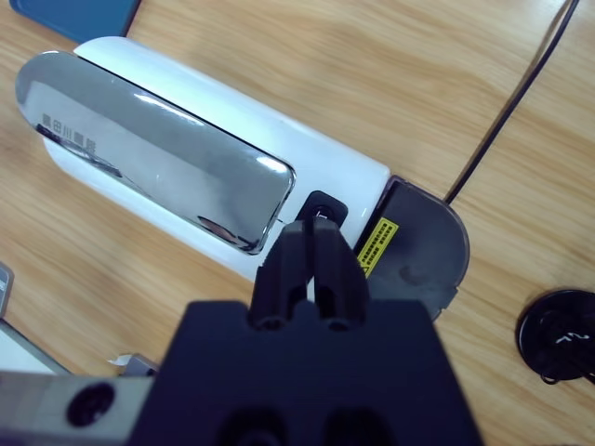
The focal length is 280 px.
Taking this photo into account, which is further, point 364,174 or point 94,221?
point 94,221

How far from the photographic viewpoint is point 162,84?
148mm

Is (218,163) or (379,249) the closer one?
(218,163)

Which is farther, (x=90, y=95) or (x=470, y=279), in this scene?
(x=470, y=279)

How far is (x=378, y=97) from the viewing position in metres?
0.327

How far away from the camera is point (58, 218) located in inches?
16.62

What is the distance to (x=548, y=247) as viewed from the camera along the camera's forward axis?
12.37 inches

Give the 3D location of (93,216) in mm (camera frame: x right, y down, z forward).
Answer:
(-316, -30, 411)

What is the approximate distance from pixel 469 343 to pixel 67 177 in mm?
609

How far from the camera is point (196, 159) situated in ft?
0.451

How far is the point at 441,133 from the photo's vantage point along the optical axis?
32.0 cm

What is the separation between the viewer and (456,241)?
0.563 ft

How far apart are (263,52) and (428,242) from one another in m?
0.316

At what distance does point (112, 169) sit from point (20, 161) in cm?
45.0

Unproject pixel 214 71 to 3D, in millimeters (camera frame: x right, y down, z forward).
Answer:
(-117, -214, 357)

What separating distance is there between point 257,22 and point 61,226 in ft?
1.352

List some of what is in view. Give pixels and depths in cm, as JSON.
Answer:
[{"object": "chrome lid", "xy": [153, 153], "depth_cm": 14.0}, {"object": "small black button", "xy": [323, 209], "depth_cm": 13.0}]

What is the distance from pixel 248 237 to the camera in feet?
0.458
